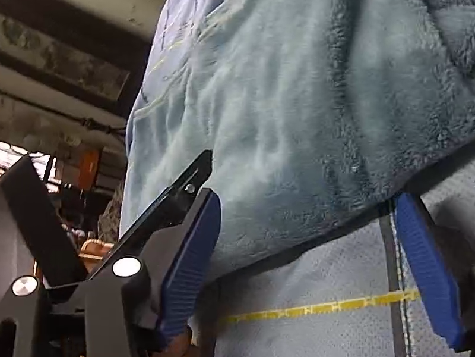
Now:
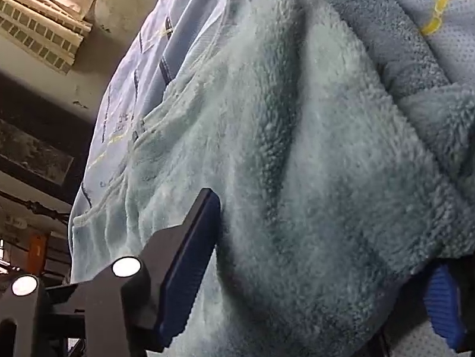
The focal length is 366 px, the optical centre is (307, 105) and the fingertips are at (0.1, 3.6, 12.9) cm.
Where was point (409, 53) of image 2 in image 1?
out of view
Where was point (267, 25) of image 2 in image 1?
out of view
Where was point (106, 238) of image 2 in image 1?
[166, 124]
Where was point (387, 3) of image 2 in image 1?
out of view
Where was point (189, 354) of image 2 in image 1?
[243, 195]
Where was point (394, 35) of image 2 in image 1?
out of view
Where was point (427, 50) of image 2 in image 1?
out of view
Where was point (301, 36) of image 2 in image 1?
out of view
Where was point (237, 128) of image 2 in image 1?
[296, 12]
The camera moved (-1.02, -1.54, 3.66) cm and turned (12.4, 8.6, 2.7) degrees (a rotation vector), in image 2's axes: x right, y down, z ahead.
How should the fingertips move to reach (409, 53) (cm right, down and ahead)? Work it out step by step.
Same point in image 1: out of view, so can't triangulate
Depth by eye ≈ 12.3 cm
Right of the camera = (x − centre x) × depth / focal length = (409 − 307) × 12.3 / 366 = 3.4 cm
Down from the camera = (y − centre y) × depth / focal length = (53 − 105) × 12.3 / 366 = -1.7 cm
From the fingertips = (right, down, depth) − fingertips = (3.4, -1.7, 12.3) − (0.1, 3.6, 12.9) = (3.3, -5.3, -0.6) cm
Would the fingertips close on that exact spot? no
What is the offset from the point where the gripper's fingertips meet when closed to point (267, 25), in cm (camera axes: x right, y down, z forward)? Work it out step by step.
Same point in image 1: out of view, so can't triangulate
Depth by eye ≈ 13.5 cm
Right of the camera = (x − centre x) × depth / focal length = (267 − 307) × 13.5 / 366 = -1.5 cm
Down from the camera = (y − centre y) × depth / focal length = (25 − 105) × 13.5 / 366 = -3.0 cm
From the fingertips = (right, down, depth) − fingertips = (-1.5, -3.0, 13.5) − (0.1, 3.6, 12.9) = (-1.6, -6.6, 0.6) cm
Would the fingertips close on that exact spot? no
